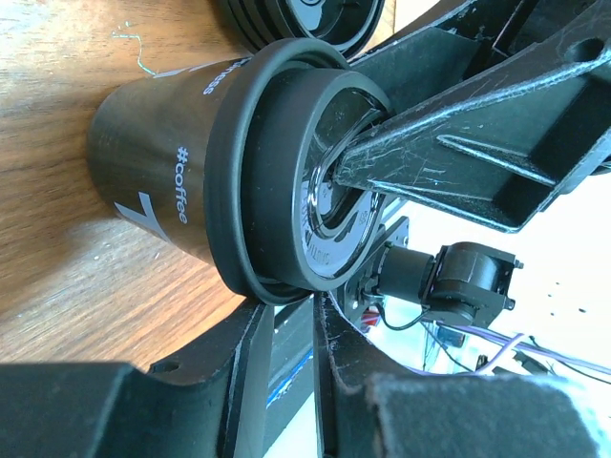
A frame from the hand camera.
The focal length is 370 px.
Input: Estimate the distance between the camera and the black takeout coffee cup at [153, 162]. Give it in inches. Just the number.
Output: 4.6
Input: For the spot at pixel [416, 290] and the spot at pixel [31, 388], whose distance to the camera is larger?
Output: spot at pixel [416, 290]
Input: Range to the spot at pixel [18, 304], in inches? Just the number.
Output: 5.6
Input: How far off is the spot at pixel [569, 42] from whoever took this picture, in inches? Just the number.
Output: 4.3
